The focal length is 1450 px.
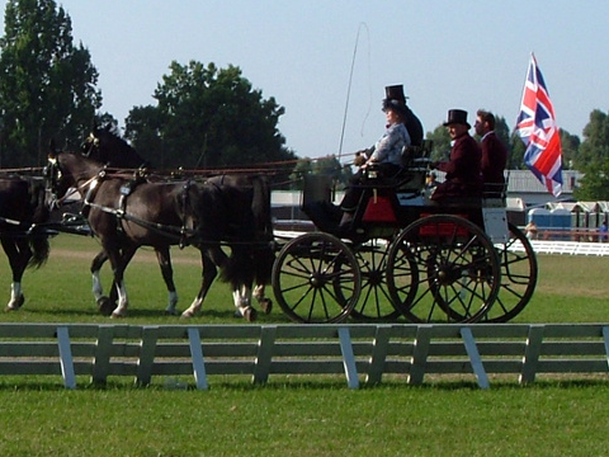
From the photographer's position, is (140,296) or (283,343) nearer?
(283,343)

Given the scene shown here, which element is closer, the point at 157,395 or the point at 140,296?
the point at 157,395

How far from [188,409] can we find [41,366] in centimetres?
192

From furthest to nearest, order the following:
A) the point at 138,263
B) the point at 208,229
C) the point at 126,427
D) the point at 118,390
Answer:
the point at 138,263
the point at 208,229
the point at 118,390
the point at 126,427

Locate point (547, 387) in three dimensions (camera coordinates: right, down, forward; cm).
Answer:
(241, 158, 1476)

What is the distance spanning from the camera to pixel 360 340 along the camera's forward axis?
15266 mm

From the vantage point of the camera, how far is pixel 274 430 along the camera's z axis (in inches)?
453

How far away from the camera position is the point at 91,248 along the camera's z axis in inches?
2206

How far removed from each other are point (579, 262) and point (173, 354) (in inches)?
1546

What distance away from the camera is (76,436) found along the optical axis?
35.7 ft

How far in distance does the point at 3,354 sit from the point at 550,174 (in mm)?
27535

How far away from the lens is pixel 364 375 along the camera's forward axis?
14.6m

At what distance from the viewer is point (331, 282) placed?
15.6 m

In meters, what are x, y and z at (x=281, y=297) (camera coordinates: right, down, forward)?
(-0.25, 0.73, 15.34)

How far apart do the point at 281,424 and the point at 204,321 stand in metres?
7.84

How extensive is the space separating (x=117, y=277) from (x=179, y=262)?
25.3 m

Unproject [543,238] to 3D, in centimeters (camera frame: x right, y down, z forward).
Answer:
(1236, 48, 7674)

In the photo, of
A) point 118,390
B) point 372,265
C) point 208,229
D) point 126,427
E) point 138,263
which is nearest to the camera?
point 126,427

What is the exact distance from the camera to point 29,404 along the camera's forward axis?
12.4 m

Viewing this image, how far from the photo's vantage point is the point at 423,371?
14481 millimetres

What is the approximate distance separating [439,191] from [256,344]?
2644 millimetres

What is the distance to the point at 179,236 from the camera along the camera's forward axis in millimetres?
19715
